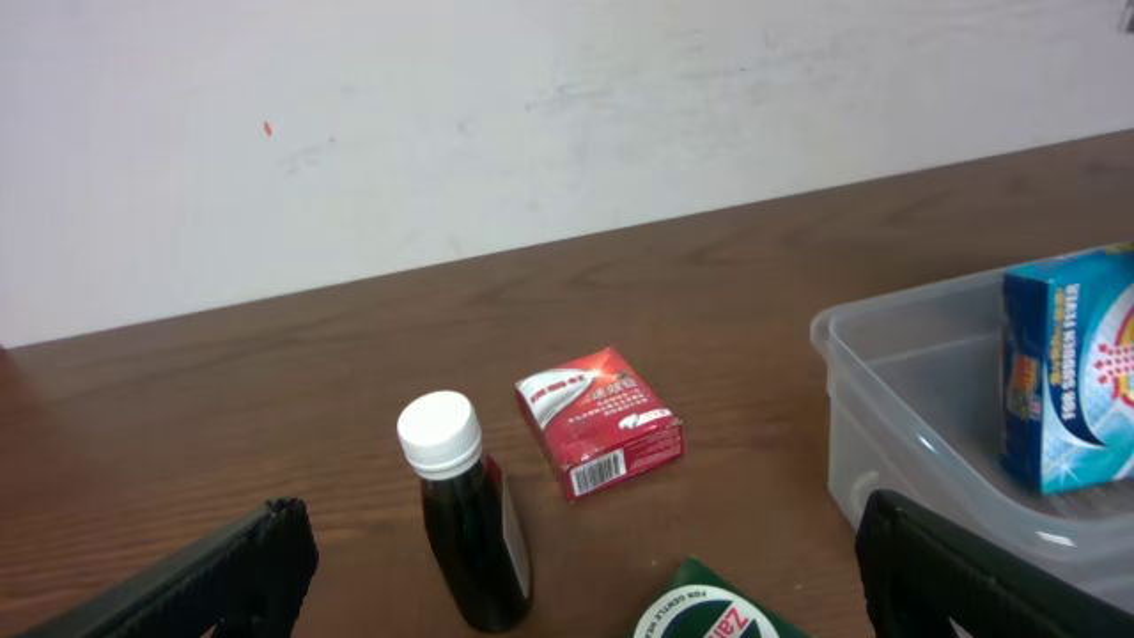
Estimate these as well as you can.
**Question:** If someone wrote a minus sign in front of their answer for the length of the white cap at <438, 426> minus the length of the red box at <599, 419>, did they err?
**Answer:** no

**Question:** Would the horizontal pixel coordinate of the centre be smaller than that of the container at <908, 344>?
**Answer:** yes

